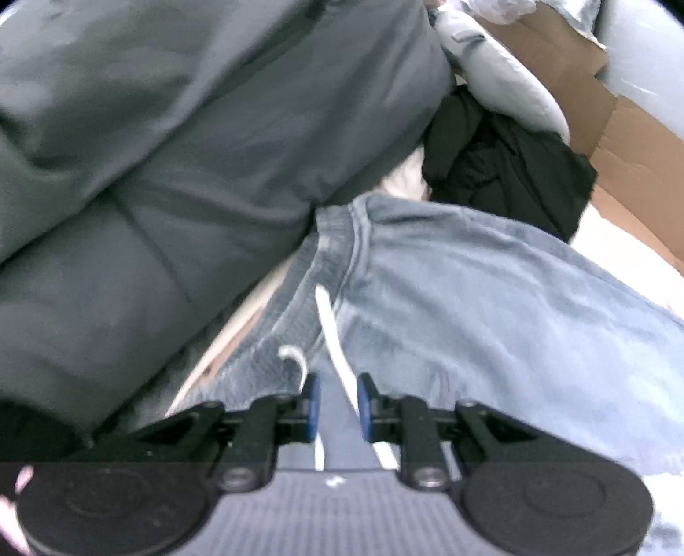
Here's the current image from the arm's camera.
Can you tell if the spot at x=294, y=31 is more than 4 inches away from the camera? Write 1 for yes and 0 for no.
1

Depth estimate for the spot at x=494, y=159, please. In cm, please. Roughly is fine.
approximately 38 centimeters

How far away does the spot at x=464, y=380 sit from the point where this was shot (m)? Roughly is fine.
approximately 0.28 meters

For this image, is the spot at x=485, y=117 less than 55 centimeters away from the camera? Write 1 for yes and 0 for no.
1

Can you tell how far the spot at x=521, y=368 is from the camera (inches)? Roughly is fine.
approximately 11 inches

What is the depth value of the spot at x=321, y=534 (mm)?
approximately 40 millimeters

